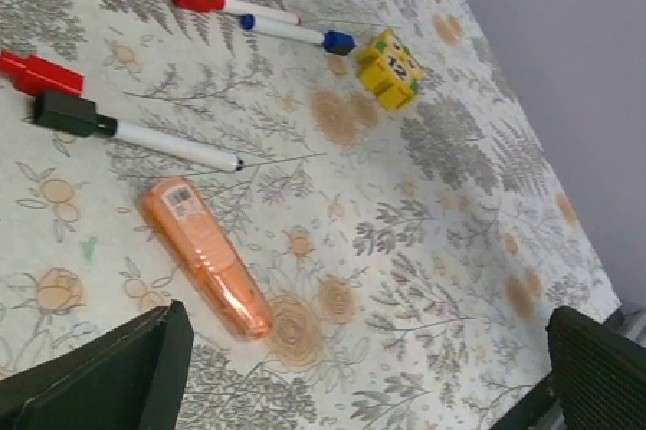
Input: In the camera view, does sliding the red-capped marker @ (38, 76) toward the blue-capped marker @ (331, 40) mean moving it right or left?
Output: Right
Input: If you set aside whichever of the red-capped marker @ (38, 76) and the blue-capped marker @ (331, 40) is farther from the camera, is the blue-capped marker @ (331, 40) what remains?
Output: No
Input: If the blue-capped marker @ (331, 40) is to end up where the red-capped marker @ (38, 76) is now, must it go left or right in the camera view?
Output: Left
